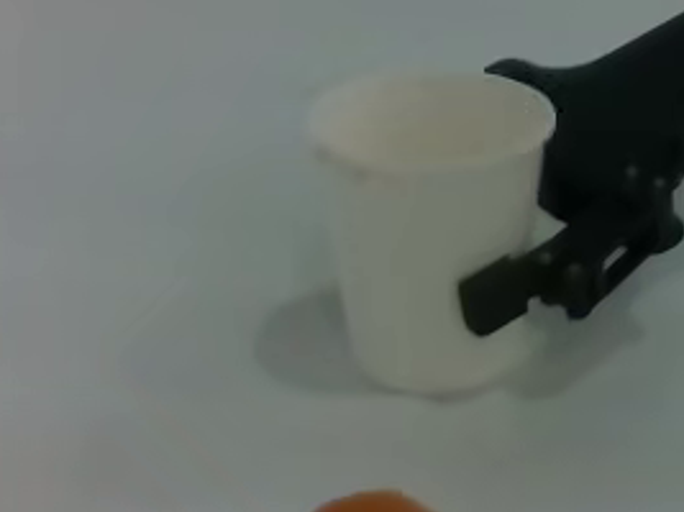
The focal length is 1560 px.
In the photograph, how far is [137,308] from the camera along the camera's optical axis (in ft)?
1.71

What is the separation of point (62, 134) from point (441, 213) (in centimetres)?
27.4

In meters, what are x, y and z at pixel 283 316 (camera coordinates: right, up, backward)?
(-0.019, -0.020, -0.513)

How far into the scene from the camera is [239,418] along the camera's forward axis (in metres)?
0.46

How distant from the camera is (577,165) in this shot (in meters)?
0.46

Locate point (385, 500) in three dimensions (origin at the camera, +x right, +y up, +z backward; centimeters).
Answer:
(1.2, -6.7, -42.2)

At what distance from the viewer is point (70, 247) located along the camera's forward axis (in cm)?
56.3

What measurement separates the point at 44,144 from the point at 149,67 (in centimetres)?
9.1

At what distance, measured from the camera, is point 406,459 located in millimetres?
437

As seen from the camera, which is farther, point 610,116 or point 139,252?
point 139,252

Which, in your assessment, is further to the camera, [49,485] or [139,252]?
[139,252]

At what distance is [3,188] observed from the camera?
1.999ft

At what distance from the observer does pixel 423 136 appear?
457 millimetres

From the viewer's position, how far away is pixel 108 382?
18.93 inches

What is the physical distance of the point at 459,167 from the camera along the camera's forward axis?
0.41 metres

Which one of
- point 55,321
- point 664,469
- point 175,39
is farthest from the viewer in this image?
point 175,39

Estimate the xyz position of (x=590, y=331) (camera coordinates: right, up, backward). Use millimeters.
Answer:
(80, -24, -497)

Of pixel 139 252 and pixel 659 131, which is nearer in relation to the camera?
pixel 659 131

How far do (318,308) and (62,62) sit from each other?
264 mm

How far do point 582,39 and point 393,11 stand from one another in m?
0.10

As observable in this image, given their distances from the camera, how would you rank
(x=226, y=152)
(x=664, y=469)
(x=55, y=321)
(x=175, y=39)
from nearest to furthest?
(x=664, y=469) → (x=55, y=321) → (x=226, y=152) → (x=175, y=39)

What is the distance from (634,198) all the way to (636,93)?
3.7 centimetres
